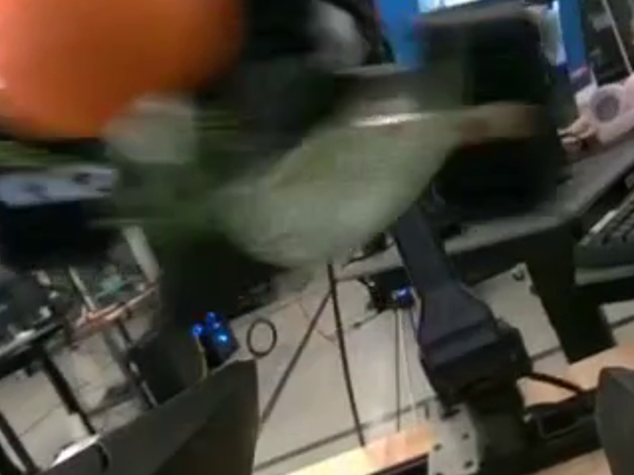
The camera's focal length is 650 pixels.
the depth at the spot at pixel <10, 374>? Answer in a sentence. The distance between the camera and the spot at pixel <10, 374> comes out to 3.97 meters.
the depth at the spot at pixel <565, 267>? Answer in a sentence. The distance between the camera and the spot at pixel <565, 267> comes out to 0.80 meters.
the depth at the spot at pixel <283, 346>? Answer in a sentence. The distance between the camera and the spot at pixel <283, 346> comes out to 4.51 meters.
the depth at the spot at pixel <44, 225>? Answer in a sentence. The distance between the camera and the spot at pixel <44, 225> comes out to 0.22 meters.
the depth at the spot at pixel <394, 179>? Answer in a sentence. The distance between the camera and the spot at pixel <394, 179> comes out to 0.18 meters.
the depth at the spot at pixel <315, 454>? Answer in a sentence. The distance between the camera and the spot at pixel <315, 454> comes out to 2.83 meters.
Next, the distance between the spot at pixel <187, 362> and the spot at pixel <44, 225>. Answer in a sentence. The spot at pixel <187, 362> and the spot at pixel <44, 225> sit about 4.40 meters from each other.
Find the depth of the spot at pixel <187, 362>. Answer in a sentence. From the viewpoint of this photo, the spot at pixel <187, 362> is 4.46 meters away.
